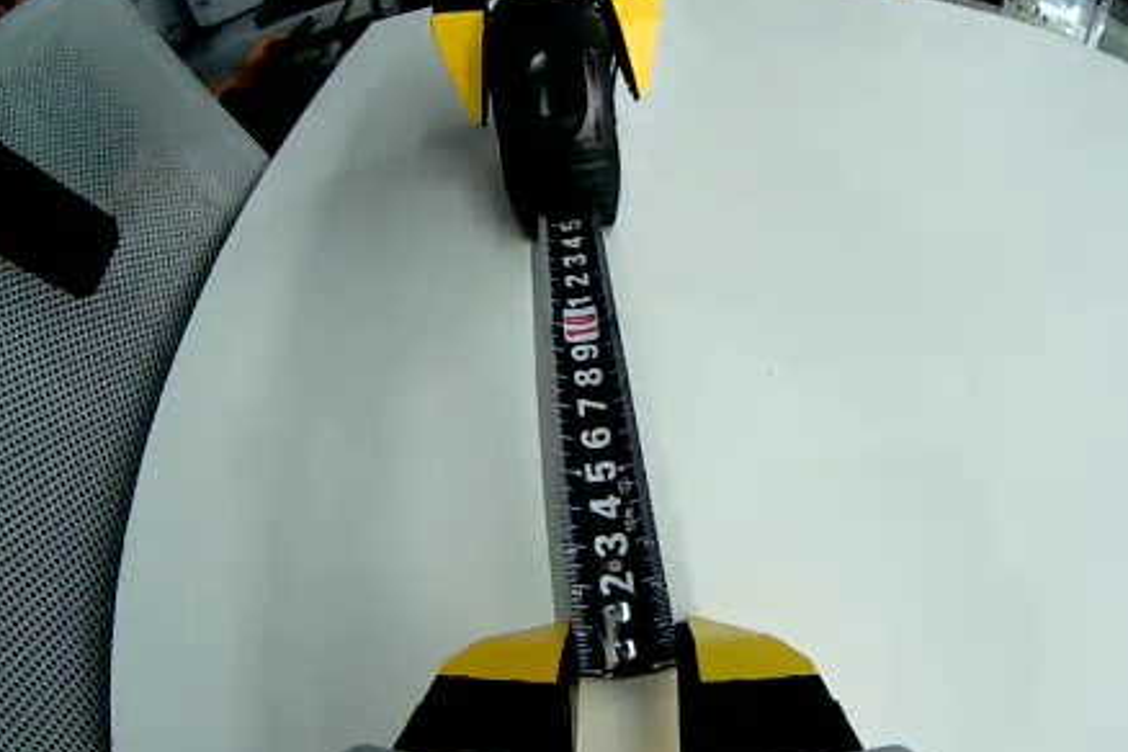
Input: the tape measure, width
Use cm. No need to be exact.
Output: 2 cm
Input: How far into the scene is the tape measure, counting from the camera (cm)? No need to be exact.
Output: 12 cm
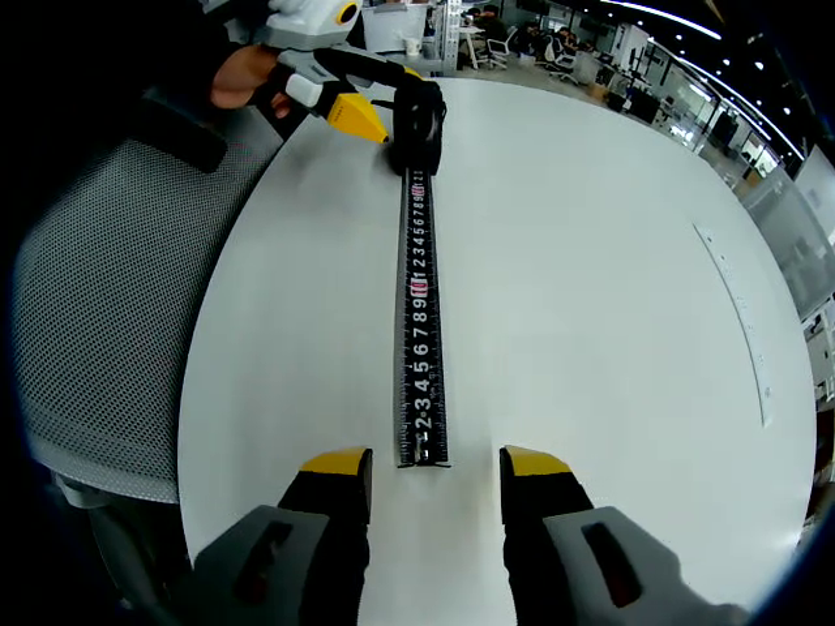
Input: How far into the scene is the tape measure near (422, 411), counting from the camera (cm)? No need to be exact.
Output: 14 cm
